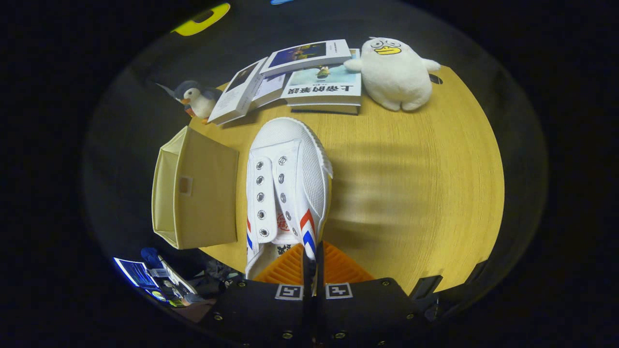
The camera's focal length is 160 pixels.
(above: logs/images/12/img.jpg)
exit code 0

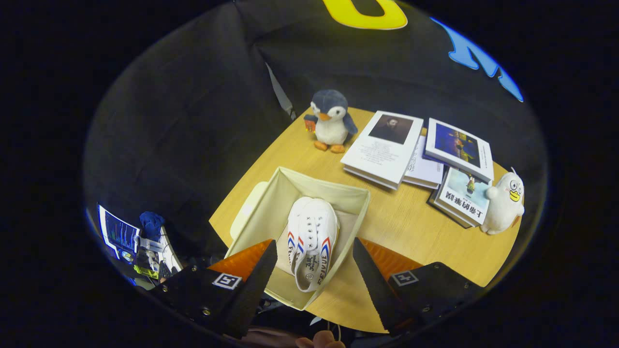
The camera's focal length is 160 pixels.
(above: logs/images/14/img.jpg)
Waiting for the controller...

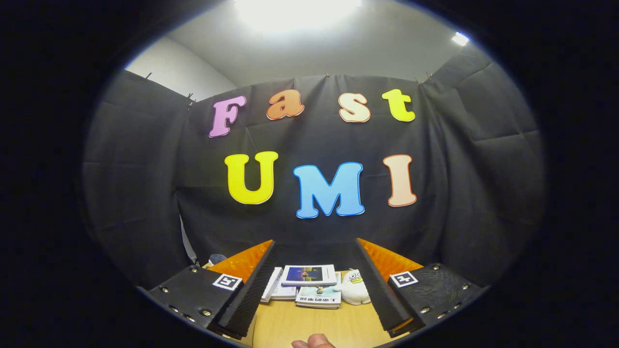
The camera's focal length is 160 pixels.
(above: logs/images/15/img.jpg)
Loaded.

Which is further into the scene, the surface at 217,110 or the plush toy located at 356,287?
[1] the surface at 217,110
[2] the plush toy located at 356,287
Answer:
[1]
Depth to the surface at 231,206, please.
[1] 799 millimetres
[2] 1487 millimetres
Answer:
[1]
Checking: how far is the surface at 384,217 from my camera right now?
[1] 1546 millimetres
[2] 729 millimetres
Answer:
[2]
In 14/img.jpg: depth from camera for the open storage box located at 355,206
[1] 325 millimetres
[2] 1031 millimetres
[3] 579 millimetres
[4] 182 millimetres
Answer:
[1]
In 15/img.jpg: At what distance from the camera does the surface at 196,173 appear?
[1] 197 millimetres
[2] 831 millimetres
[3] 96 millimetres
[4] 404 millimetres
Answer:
[2]
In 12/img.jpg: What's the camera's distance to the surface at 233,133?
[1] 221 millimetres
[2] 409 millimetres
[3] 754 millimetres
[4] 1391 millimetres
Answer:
[2]
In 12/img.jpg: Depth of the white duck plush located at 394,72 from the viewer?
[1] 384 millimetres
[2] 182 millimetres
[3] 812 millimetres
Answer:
[2]
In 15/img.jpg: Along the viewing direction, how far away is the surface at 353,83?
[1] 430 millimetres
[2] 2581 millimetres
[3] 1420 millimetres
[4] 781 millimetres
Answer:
[4]
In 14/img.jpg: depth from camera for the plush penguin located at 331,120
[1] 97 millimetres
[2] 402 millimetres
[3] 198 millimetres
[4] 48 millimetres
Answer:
[2]
